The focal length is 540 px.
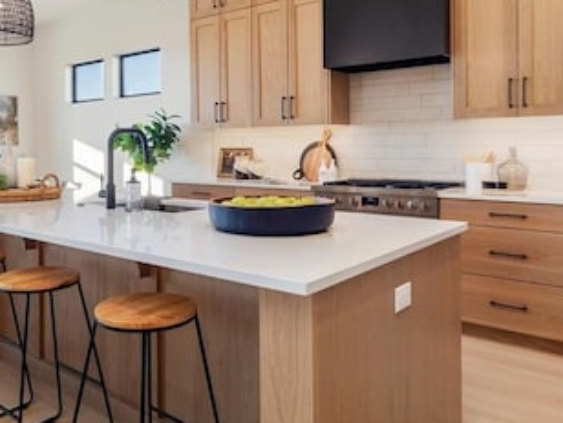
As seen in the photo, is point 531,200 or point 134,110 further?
point 134,110

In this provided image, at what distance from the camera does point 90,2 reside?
5959 millimetres

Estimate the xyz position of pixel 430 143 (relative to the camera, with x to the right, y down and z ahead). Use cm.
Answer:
(106, -51, 410)

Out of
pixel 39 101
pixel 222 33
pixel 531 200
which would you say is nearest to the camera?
pixel 531 200

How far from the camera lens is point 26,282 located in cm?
201

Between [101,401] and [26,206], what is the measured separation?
102 centimetres

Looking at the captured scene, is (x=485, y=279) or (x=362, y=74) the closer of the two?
(x=485, y=279)

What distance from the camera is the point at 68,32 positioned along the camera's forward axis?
640cm

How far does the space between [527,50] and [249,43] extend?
2.09 meters

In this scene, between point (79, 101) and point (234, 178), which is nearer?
point (234, 178)

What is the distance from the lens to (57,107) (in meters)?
6.69

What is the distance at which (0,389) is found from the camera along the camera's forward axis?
2560 mm

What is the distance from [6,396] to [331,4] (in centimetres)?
325

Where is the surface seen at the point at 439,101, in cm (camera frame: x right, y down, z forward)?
(111, -80, 399)

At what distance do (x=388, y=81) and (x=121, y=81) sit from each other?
129 inches

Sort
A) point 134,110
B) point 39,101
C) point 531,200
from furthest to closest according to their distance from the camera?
point 39,101 → point 134,110 → point 531,200

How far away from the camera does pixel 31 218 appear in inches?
83.6

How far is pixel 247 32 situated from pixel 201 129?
124cm

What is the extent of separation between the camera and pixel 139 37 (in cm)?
562

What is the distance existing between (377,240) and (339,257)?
296mm

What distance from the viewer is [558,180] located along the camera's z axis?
145 inches

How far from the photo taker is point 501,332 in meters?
3.56

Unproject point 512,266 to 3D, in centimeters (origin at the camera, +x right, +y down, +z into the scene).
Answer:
(127, 29, 331)
